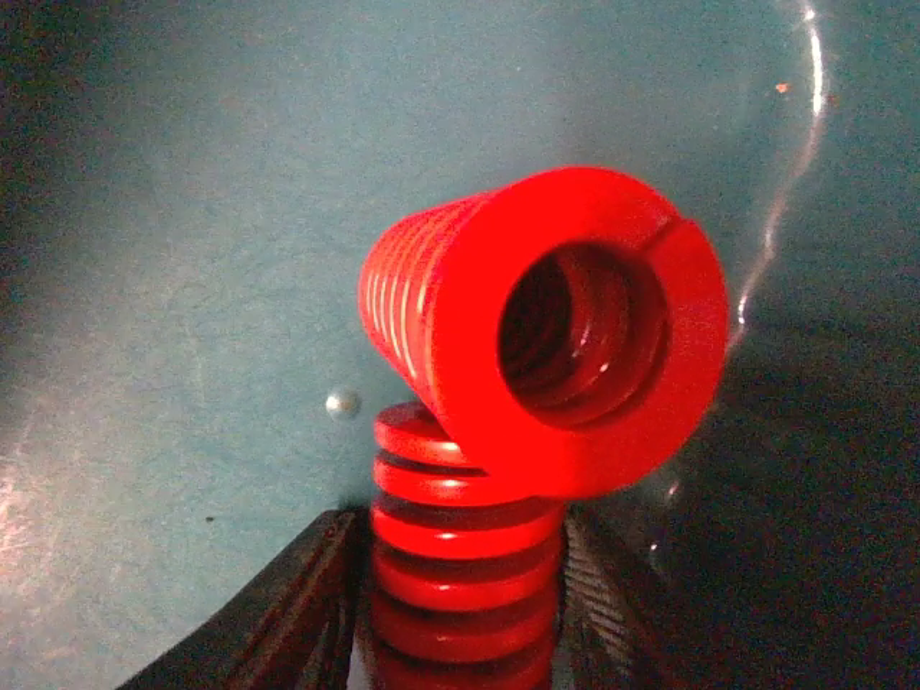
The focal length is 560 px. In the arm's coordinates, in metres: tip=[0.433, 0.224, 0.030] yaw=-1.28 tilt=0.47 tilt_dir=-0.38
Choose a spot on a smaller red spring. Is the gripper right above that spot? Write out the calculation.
Smaller red spring: at (467, 549)
Where the gripper would land: (460, 534)
Gap right in the image ~ -0.005 m
Gap up in the image ~ 0.008 m, after correcting for the viewing angle (in raw pixels, the point is below the landing spot)
Image right, in the arm's axes = (cos(yaw), sin(yaw)) = (cos(-1.28), sin(-1.28)) = (0.287, -0.958)
Image up, in the arm's axes = (-sin(yaw), cos(yaw)) = (0.958, 0.287)
Move = gap right * image right + gap up * image up = -0.005 * (0.287, -0.958) + 0.008 * (0.958, 0.287) = (0.006, 0.007) m
Target = tip + move = (0.433, 0.224) + (0.006, 0.007) = (0.439, 0.231) m
Distance to move = sqrt(0.006**2 + 0.007**2) = 0.009 m
Lined up (within 0.02 m)? 0.009 < 0.02, so yes
